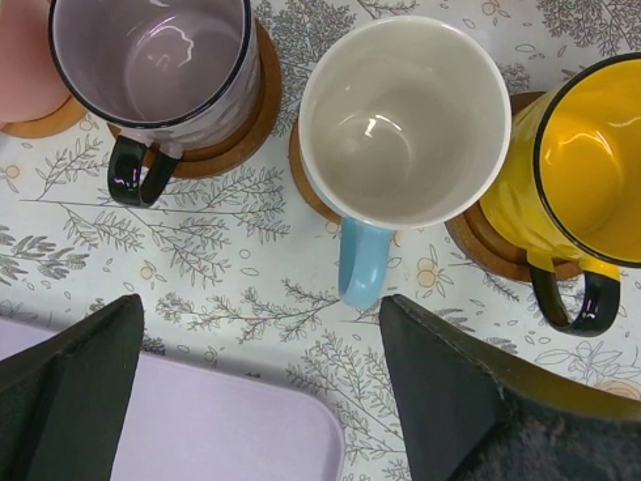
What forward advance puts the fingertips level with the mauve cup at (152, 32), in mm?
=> 197 mm
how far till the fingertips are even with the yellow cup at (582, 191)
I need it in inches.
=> 4.9 in
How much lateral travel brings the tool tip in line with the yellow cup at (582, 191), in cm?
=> Right by 17.9 cm
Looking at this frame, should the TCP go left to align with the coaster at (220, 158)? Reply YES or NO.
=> YES
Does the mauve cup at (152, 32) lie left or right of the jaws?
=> Left
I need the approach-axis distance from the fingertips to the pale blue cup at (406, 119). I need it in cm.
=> 15.3 cm
